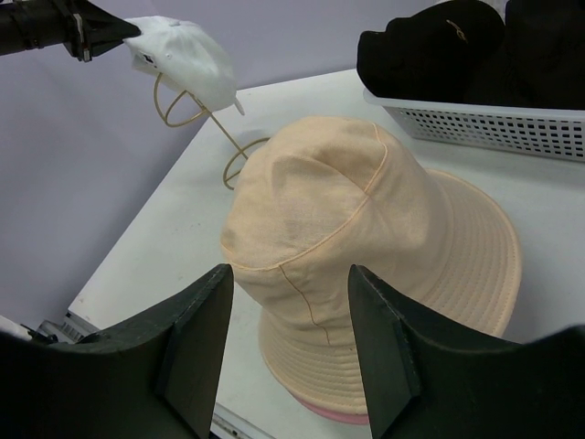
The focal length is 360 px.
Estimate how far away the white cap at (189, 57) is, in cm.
59.8
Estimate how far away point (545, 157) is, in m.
0.441
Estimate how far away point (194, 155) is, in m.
0.912
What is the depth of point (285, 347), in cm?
31.3
